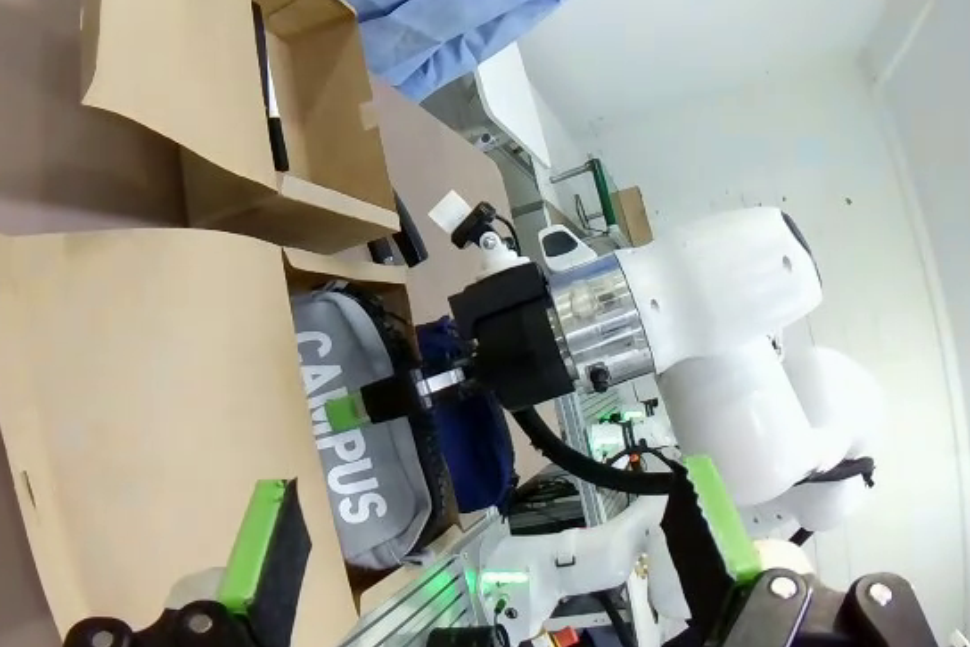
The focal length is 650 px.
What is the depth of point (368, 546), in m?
0.436
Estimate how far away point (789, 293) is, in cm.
37.2
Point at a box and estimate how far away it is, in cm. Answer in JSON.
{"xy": [172, 63], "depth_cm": 29.0}
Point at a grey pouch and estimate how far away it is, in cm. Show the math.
Location: (377, 485)
Edges: (334, 291), (395, 566)
Size in the image = sqrt((395 - 334)**2 + (566 - 291)**2) = 282 px
True size ~ 20.1 cm
Distance = focal length * true size / size in the image = 650 * 20.1 / 282 = 46.3 cm
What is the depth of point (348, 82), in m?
0.592
